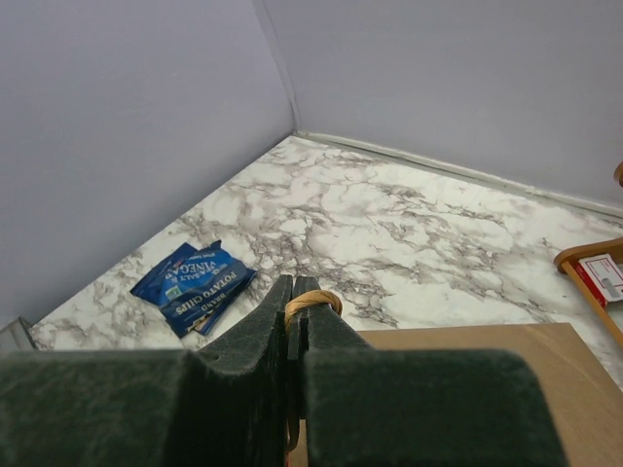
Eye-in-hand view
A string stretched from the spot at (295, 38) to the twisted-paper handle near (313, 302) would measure 84 cm.
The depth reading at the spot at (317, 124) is 95 cm.
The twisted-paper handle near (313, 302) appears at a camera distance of 11 cm.
